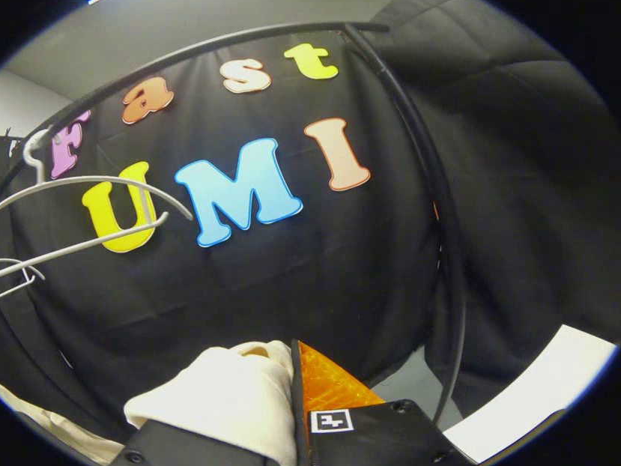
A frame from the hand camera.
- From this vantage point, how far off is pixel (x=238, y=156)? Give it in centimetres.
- The camera is separated from pixel (x=238, y=156) by 70.9 centimetres.
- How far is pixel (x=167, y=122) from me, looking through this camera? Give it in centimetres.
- In this image, the depth of pixel (x=167, y=122) is roughly 64.1 centimetres.
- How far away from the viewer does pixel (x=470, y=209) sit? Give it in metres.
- The z-distance from the camera to pixel (x=470, y=209) is 0.660 metres.
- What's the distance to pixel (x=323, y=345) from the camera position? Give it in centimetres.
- Pixel (x=323, y=345) sits 85.6 centimetres from the camera.
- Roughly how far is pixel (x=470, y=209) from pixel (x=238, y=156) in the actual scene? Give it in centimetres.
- Pixel (x=238, y=156) lies at a distance from pixel (x=470, y=209) of about 78.3 centimetres.
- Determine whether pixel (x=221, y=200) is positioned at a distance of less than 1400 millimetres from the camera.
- Yes
